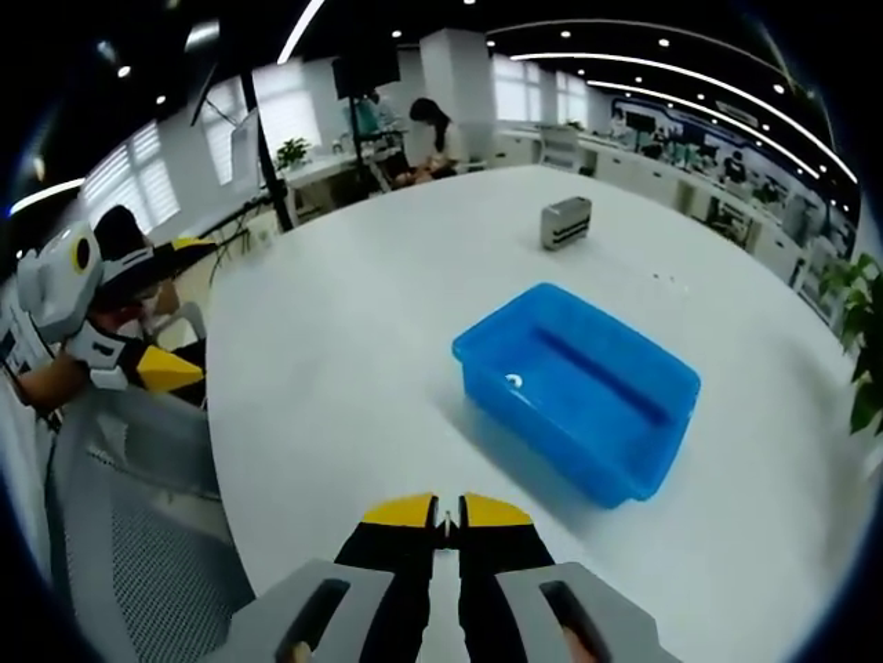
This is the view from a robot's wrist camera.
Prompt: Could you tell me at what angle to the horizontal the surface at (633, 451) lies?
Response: 2°

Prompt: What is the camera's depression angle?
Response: 42°

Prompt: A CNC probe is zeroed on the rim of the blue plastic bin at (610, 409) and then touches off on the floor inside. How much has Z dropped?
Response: 0.052 m

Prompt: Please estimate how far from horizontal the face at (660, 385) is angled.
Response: 84°

